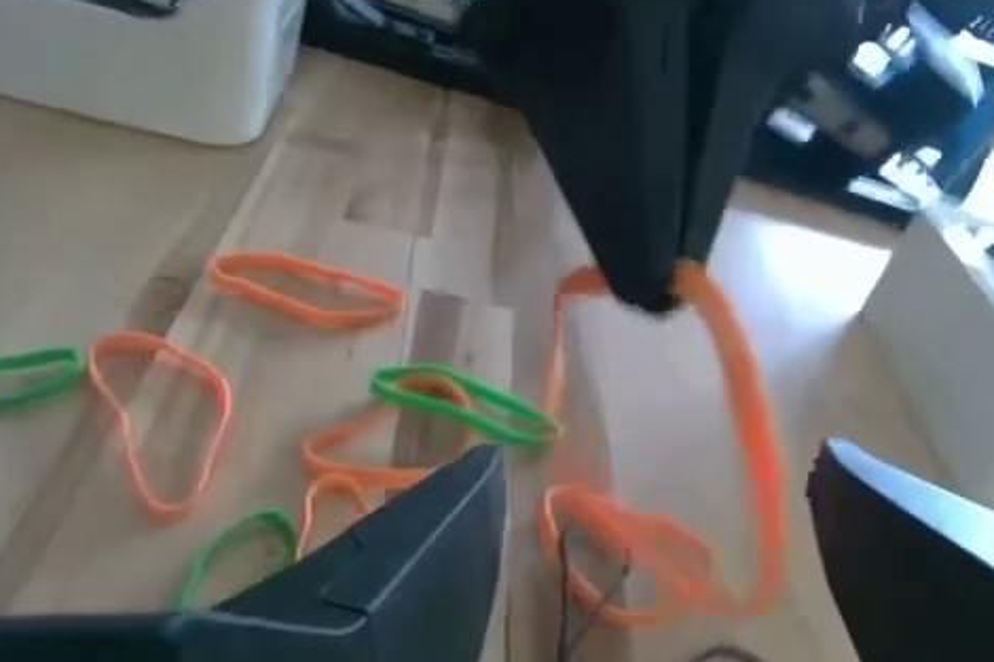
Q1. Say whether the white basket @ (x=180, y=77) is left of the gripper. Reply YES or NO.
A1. YES

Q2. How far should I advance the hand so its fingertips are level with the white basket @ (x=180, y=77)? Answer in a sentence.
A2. The gripper's remaining advance to be level with the white basket @ (x=180, y=77) is 23.7cm.

